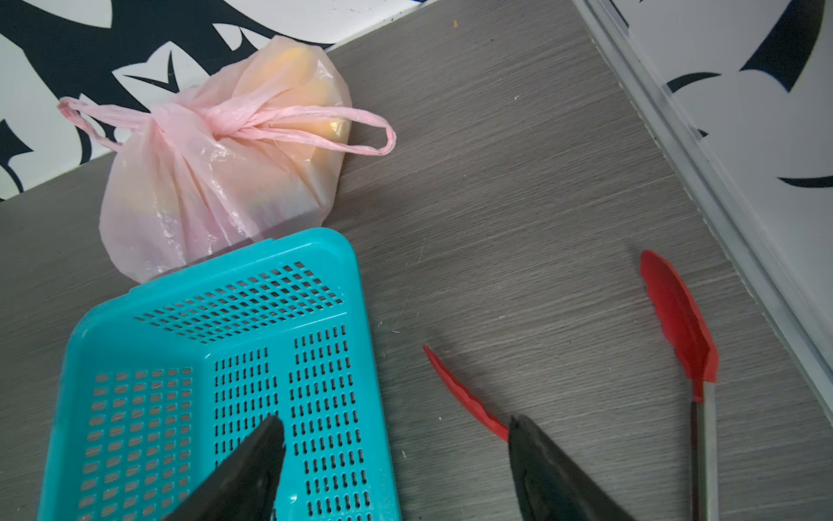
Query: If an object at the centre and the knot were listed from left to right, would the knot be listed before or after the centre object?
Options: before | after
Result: before
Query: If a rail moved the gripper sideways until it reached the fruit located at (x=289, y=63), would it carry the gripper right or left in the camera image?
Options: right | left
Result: left
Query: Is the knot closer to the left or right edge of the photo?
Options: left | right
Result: left
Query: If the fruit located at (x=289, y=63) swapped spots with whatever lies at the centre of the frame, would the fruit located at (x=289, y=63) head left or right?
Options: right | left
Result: right
